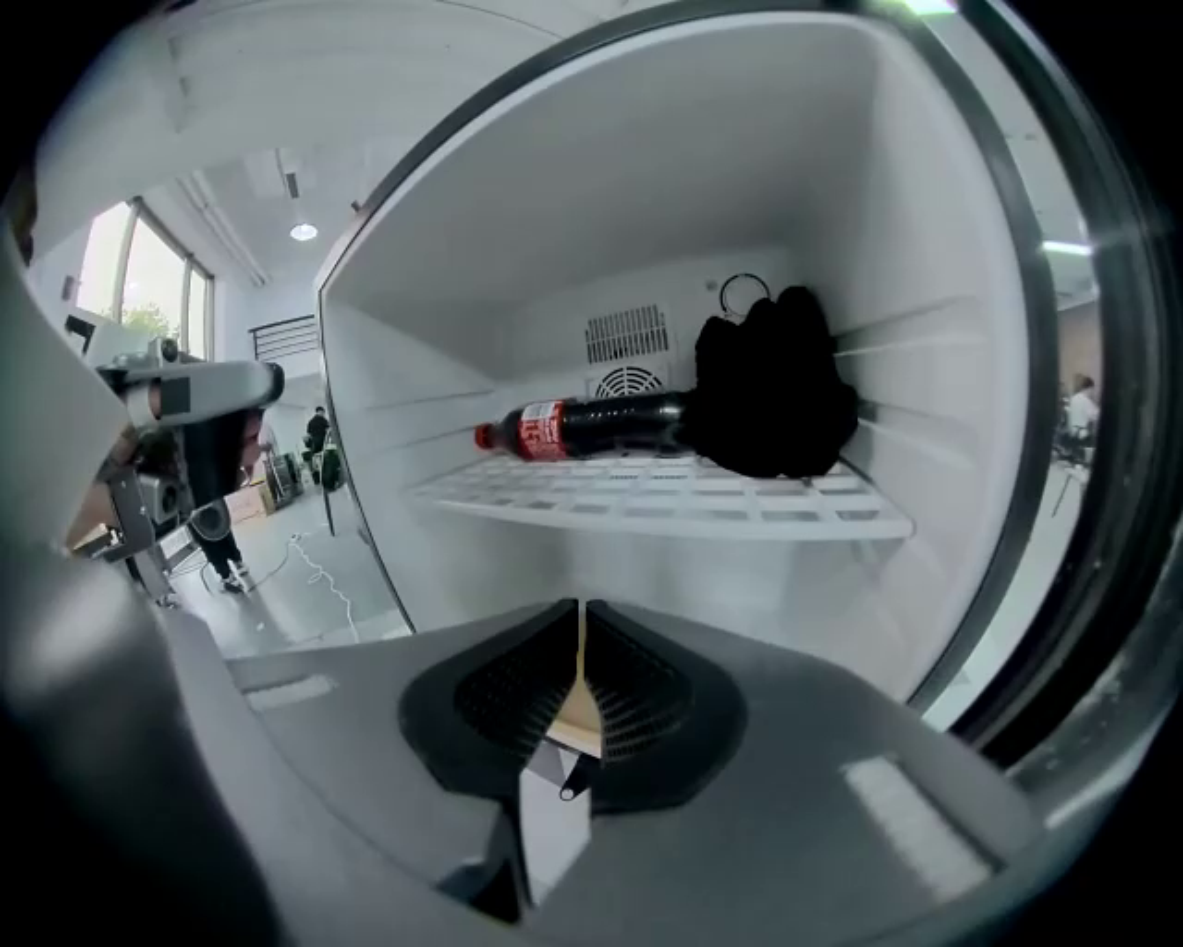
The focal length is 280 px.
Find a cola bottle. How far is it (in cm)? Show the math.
Location: (583, 426)
Endpoints: (583, 400), (586, 457)
Apparent size = √((586 - 583)² + (457 - 400)²) = 57 px
Physical size ≈ 5.2 cm
Depth = focal length · physical size / apparent size = 280 · 5.2 / 57 = 25.5 cm
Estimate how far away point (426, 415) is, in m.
0.26
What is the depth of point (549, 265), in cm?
22.4
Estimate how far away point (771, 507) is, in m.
0.12
